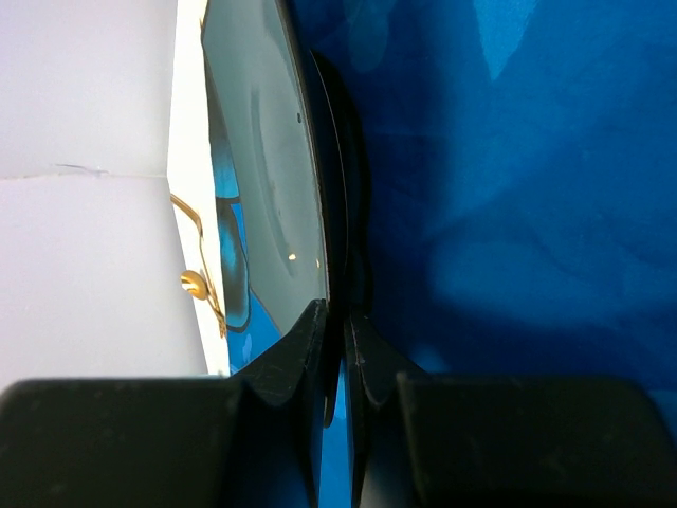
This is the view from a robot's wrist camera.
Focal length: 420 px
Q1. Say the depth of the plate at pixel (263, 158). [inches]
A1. Depth: 9.0 in.

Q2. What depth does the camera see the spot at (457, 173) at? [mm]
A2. Roughly 117 mm from the viewpoint.

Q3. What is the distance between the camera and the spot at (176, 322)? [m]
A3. I'd say 0.769 m.

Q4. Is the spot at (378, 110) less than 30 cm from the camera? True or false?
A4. true

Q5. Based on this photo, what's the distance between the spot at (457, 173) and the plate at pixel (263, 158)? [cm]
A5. Approximately 13.6 cm.

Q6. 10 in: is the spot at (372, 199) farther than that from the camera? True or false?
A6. false

